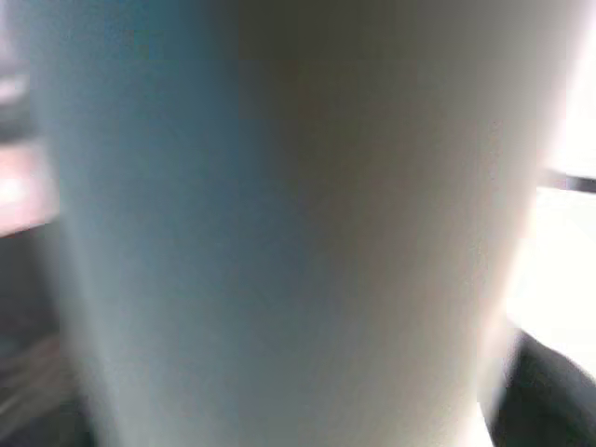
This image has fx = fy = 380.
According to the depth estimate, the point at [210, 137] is 4.1cm from the camera.
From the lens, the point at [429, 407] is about 6.1cm away.
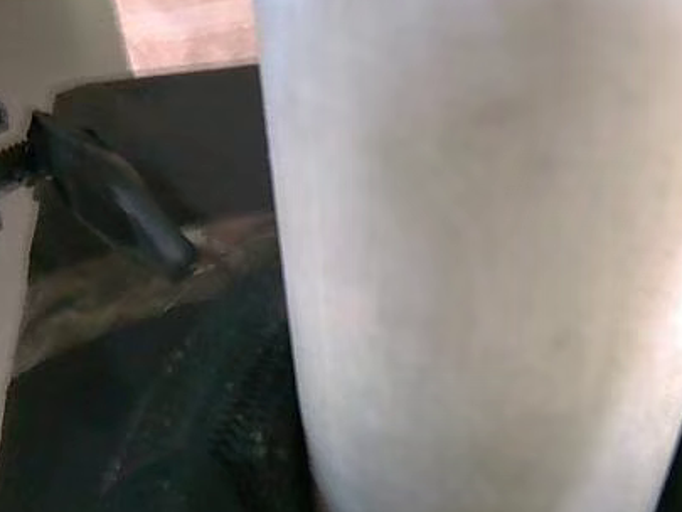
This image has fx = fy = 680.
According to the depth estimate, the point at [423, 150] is 5.0cm from the camera.
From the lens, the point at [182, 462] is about 5.9cm away.
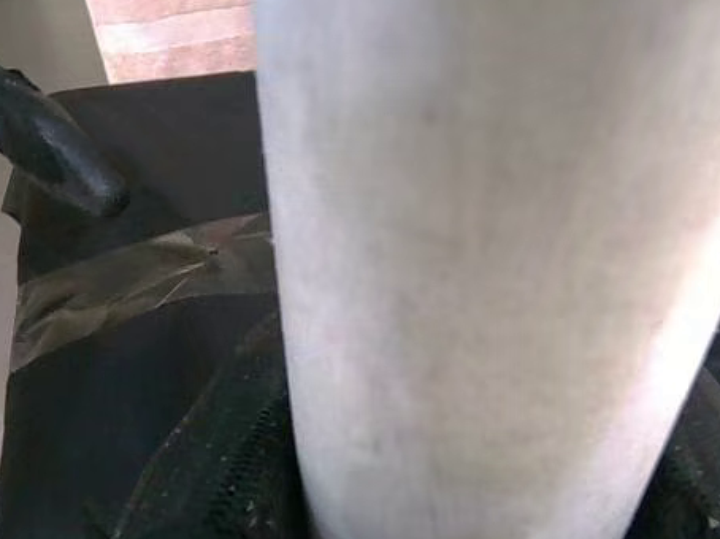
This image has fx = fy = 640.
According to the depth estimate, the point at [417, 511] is 5.5cm from the camera.
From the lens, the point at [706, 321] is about 5.2cm away.
